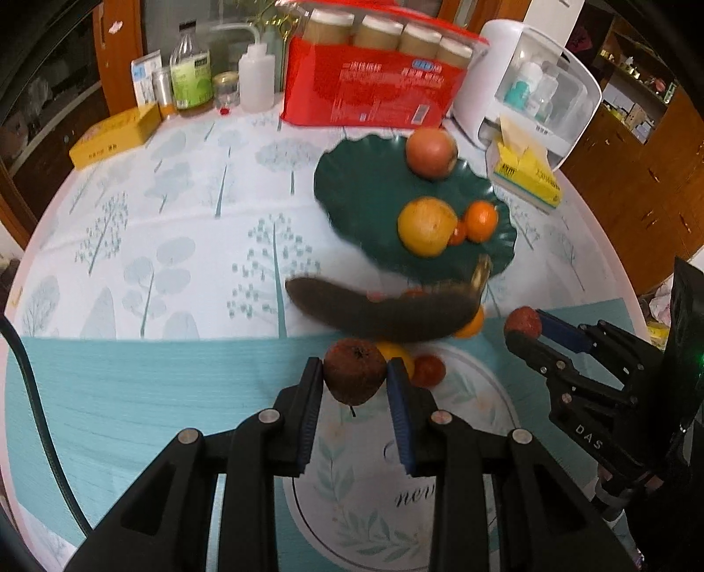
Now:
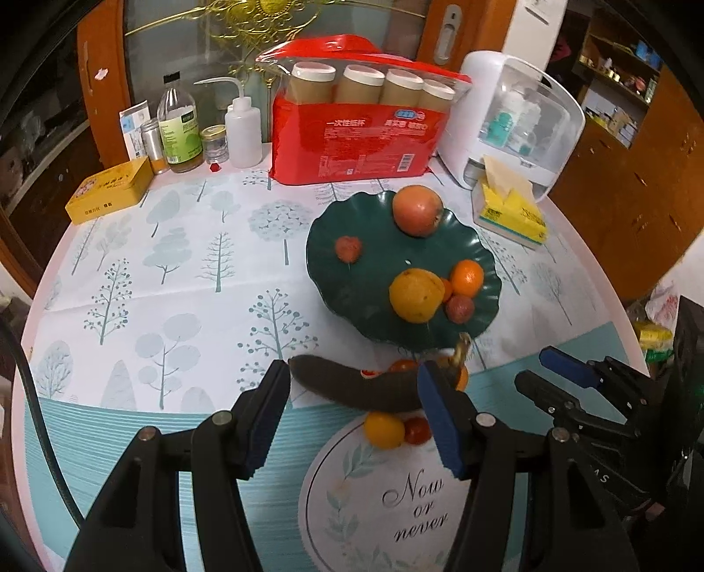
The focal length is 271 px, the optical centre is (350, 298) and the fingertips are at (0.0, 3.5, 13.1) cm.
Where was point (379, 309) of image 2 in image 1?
[387, 240]
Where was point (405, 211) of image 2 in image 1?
[418, 151]
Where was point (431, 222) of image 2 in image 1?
[445, 164]
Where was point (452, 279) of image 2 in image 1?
[466, 218]
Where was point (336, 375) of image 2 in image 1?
[338, 300]
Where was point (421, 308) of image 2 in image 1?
[431, 237]
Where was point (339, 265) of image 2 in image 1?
[347, 194]
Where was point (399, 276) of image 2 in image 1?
[409, 204]
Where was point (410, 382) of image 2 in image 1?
[422, 311]
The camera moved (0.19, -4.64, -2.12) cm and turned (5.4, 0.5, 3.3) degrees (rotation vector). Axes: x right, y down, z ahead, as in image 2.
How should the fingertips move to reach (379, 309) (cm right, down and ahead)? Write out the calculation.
In image 1: (387, 240)
Lens distortion: small
With the camera's turn undone = (387, 240) rotated by (-5.4, -0.5, -3.3) degrees = (381, 264)
Disparity in y = 264 - 309 = -45 px
Pixels from centre = 264 - 298 = -34 px
Depth = (focal length * move down - pixels from centre * move ahead) / disparity = (271 * (-4.64) - (-34) * (-2.12)) / (-45) = (-1257.44 - 72.08) / (-45) = -1329.52 / (-45) = 29.5 cm
Right of the camera = (x - centre x) * depth / focal length = (379 - 350) * 29.5 / 271 = 3.2 cm
Down from the camera = (y - centre y) * depth / focal length = (309 - 298) * 29.5 / 271 = 1.2 cm
From the fingertips = (right, down, depth) - fingertips = (3.2, 1.2, 29.5) - (0.0, 3.5, 13.1) = (3.2, -2.3, 16.4) cm
Between the fingers? no
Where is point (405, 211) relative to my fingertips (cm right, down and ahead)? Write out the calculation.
In image 1: (418, 151)
Lens distortion: too large to triangulate
Depth by eye ≈ 32.5 cm
Right of the camera ≈ 6.9 cm
Down from the camera ≈ -10.9 cm
From the fingertips = (right, down, depth) - fingertips = (6.9, -10.9, 32.5) - (0.0, 3.5, 13.1) = (6.9, -14.4, 19.4) cm
Between the fingers? no
